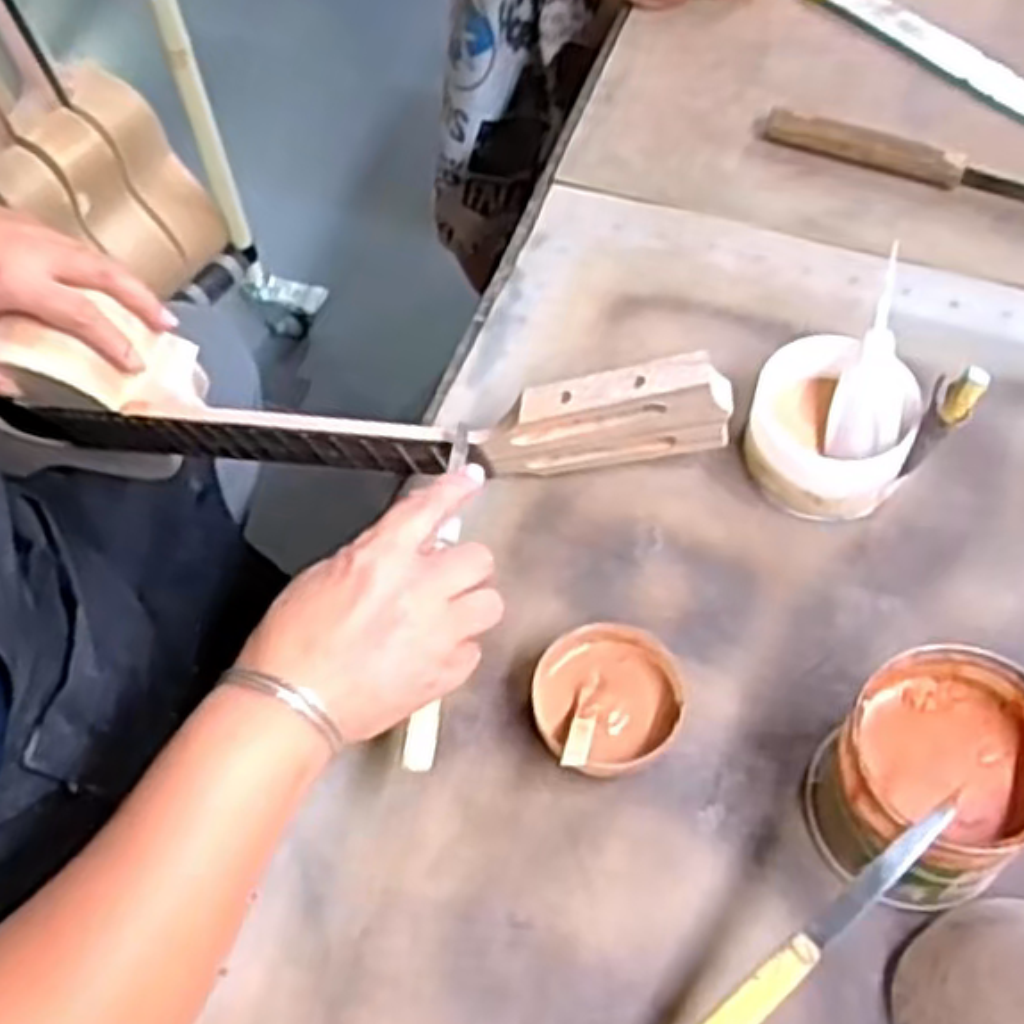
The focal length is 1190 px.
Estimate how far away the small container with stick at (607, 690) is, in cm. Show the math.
Endpoints: (530, 699), (685, 699)
Physical size ≈ 7.2 cm
Apparent size = 685 − 530 = 155 px
Distance = focal length × physical size ÷ apparent size = 1190 × 7.2 ÷ 155 = 55.3 cm
